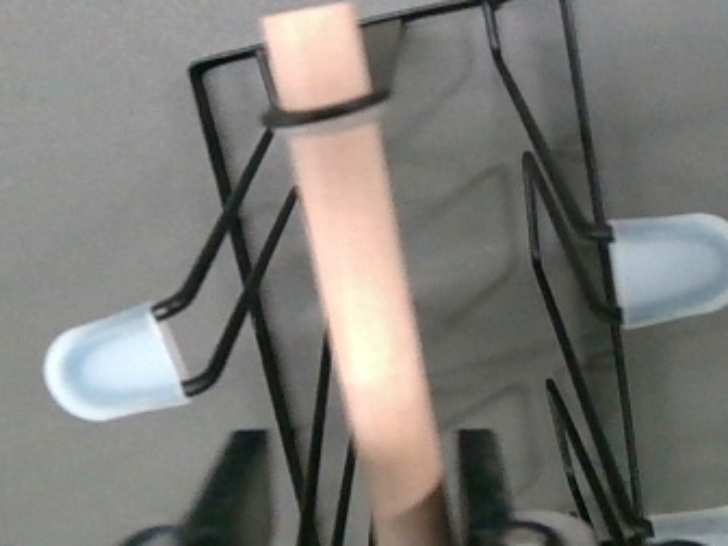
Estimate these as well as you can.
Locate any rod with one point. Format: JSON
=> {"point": [365, 317]}
